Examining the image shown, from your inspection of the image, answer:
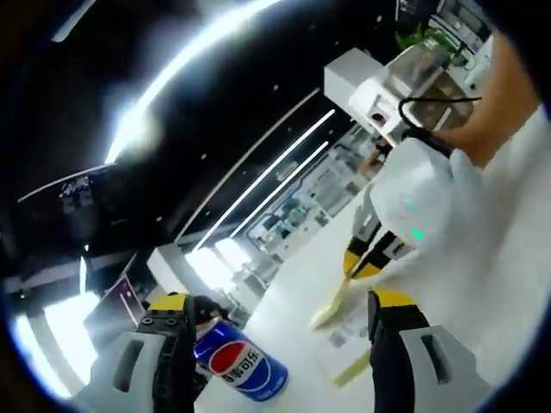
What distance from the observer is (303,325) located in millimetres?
252

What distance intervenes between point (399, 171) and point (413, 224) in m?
0.036

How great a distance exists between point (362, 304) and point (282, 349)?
0.143 metres

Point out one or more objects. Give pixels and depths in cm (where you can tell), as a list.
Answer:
- pack [343, 337]: 15.1 cm
- blue Pepsi can [243, 368]
- pen [331, 306]: 21.3 cm

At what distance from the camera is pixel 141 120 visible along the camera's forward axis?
143.5cm

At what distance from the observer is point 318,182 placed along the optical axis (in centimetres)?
498.2

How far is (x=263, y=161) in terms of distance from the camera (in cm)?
438.3

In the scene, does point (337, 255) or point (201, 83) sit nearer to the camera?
point (337, 255)

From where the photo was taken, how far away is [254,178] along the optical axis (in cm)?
470.3

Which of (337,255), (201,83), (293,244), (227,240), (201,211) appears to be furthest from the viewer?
(227,240)

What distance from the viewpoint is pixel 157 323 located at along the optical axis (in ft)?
0.200

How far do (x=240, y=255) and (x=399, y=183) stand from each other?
5.480 m

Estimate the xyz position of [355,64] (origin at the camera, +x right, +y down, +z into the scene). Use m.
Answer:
(1.409, -2.669, 2.339)

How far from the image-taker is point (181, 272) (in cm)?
348.4

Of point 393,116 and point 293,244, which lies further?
point 293,244

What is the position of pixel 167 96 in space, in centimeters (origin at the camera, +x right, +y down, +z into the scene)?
(-126.1, -126.9, 148.1)

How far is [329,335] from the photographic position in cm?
17.8

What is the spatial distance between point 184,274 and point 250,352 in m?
4.166
